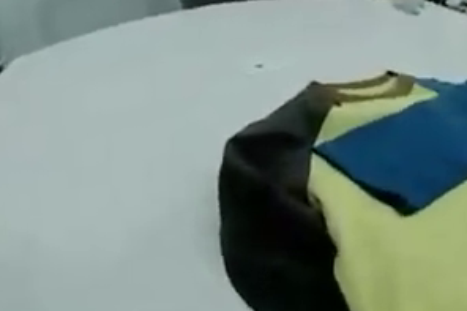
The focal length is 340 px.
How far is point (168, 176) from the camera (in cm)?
25.3
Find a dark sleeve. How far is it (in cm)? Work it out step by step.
Pixel: (276, 240)
Opposite edges: (222, 256), (331, 241)
Span in the image = √((331 − 222)² + (256 − 241)²) = 110 px
True span ≈ 6.1 cm
Distance = focal length × true span / span in the image = 340 × 6.1 / 110 = 18.9 cm
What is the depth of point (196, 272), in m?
0.186
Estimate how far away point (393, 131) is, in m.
0.261
